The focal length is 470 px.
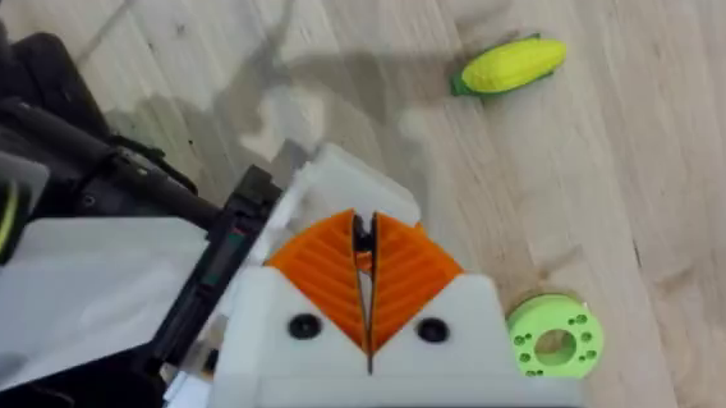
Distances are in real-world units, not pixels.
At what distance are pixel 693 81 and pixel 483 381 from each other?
407 mm

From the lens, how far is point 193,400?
235mm

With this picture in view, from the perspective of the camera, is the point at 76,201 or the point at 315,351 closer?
the point at 315,351

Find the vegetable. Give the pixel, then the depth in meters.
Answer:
(513, 65), 0.352 meters

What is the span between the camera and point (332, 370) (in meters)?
0.109

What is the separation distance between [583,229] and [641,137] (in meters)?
0.091

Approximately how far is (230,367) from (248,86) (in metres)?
0.301

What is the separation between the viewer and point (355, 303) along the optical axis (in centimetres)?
13.7

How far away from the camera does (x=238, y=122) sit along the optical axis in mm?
380

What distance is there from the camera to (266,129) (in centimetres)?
38.2

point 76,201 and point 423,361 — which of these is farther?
point 76,201

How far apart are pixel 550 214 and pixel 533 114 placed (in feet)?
0.293

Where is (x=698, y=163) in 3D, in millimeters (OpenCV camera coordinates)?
(292, -36, 411)

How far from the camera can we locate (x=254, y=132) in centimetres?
38.2

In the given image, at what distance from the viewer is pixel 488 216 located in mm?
411

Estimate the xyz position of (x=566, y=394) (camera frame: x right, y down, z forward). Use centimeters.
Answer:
(4.4, 4.1, 10.1)

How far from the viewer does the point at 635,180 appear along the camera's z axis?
0.411 meters

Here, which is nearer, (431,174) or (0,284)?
(0,284)
